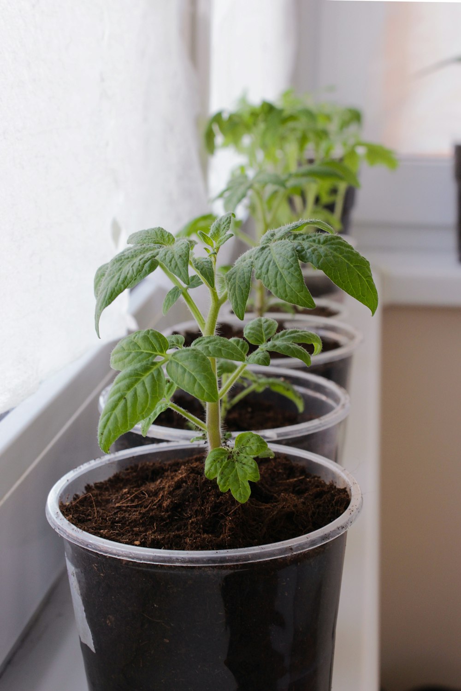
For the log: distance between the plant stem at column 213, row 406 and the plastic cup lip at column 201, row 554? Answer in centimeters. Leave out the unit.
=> 5.6
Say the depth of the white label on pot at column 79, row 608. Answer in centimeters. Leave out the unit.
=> 31.6
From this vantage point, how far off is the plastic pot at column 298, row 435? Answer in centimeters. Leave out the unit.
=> 39.4
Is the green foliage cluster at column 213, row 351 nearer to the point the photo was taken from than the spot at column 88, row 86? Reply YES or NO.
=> YES
